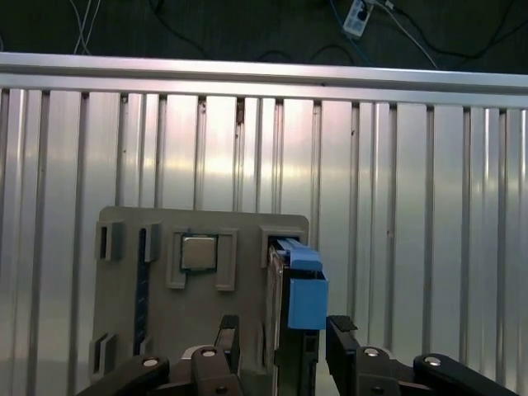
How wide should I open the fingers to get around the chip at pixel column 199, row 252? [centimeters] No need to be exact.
3cm
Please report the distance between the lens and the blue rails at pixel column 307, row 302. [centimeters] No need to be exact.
17cm
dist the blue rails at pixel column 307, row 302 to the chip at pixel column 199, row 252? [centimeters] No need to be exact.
16cm
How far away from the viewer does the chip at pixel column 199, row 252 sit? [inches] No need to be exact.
12in
